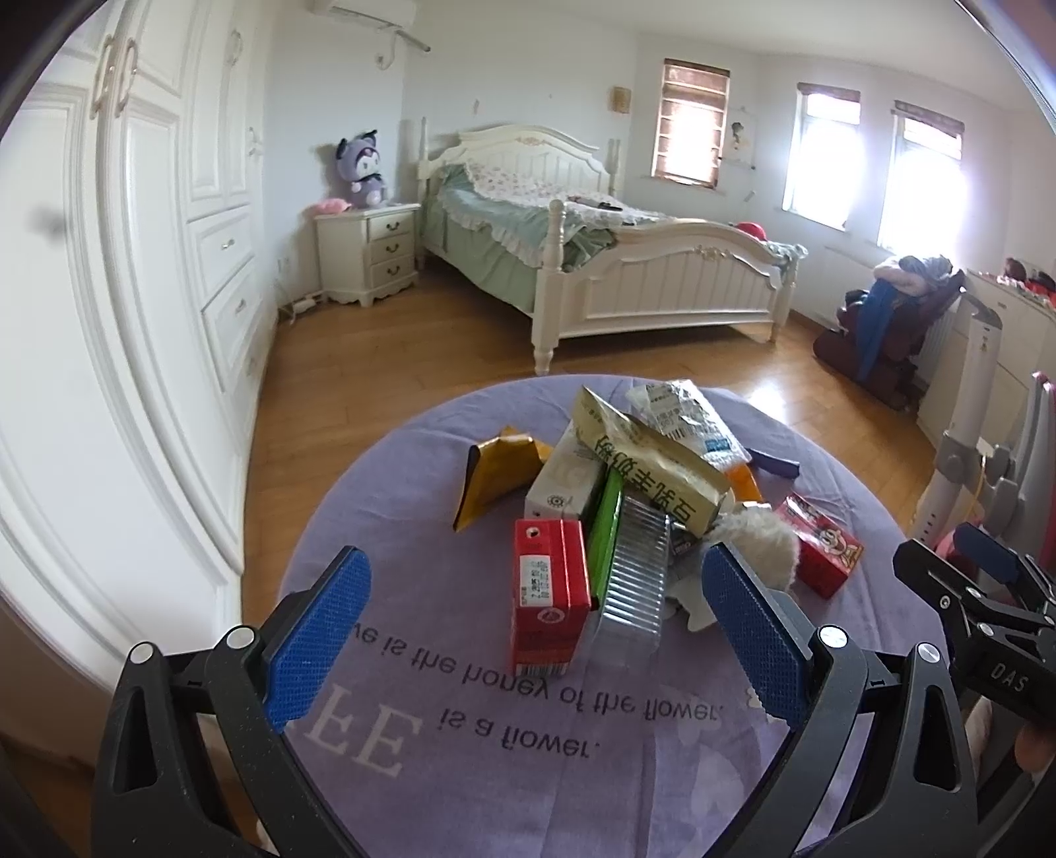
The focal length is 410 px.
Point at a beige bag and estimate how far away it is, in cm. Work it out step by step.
Position in the image: (651, 472)
Opposite edges: (576, 398), (718, 513)
Size in the image = √((718 - 576)² + (513 - 398)²) = 183 px
Physical size ≈ 12.8 cm
Distance from the camera = focal length · physical size / size in the image = 410 · 12.8 / 183 = 28.7 cm
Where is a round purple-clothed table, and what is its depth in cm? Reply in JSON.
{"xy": [462, 713], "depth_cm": 18.6}
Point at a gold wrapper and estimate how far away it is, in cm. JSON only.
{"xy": [495, 472], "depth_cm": 29.5}
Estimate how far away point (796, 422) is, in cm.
152.7
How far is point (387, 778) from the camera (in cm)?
14.6
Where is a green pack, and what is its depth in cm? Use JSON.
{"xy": [606, 528], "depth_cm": 24.4}
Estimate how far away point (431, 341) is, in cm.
186.8
